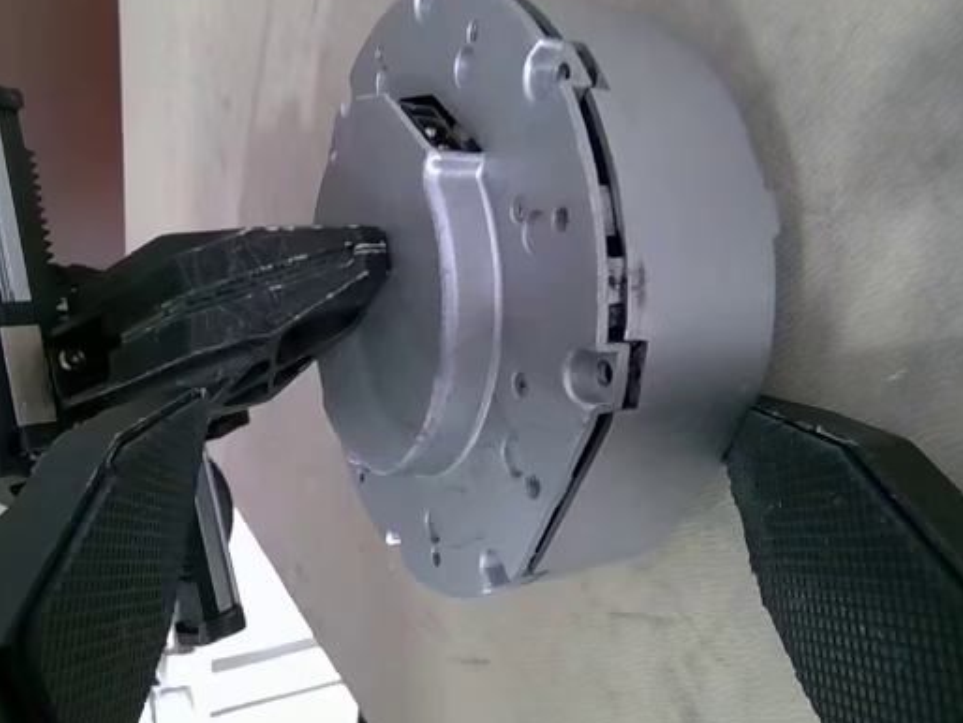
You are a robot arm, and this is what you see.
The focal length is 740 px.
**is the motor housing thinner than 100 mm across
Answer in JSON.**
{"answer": true}

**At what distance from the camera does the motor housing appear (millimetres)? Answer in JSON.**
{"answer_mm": 81}

